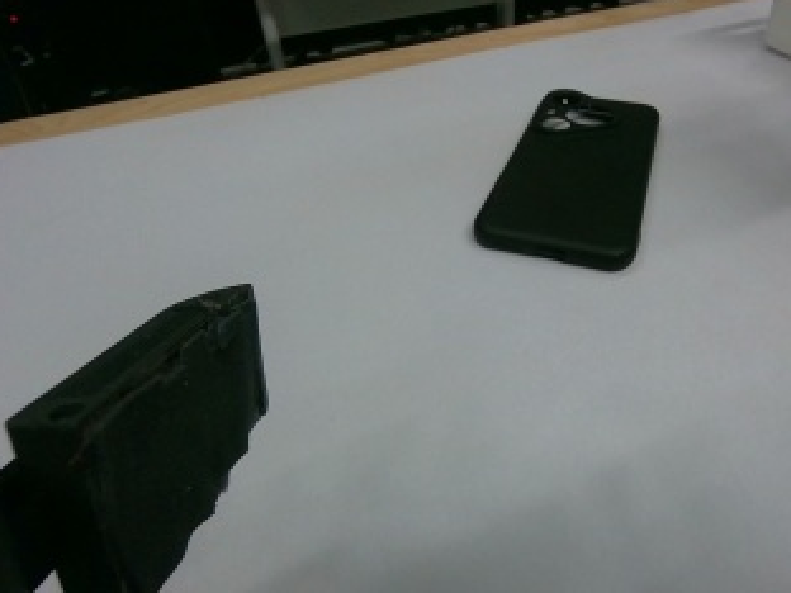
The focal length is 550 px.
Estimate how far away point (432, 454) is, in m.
0.184
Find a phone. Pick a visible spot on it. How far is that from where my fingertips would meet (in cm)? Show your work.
Where the fingertips would meet: at (530, 299), depth: about 11.2 cm
Phone: at (566, 204), depth: about 27.4 cm
Ahead = object depth - fingertip depth = 27.4 - 11.2 = 16.2 cm
Right of the fingertips: about 3.2 cm
Down from the fingertips: about -4.5 cm
Straight-line distance = sqrt(ahead^2 + right^2 + down^2) = sqrt(16.2^2 + 3.2^2 + (-4.5)^2) = 17.1 cm
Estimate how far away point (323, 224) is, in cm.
27.9
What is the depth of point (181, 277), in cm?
25.0
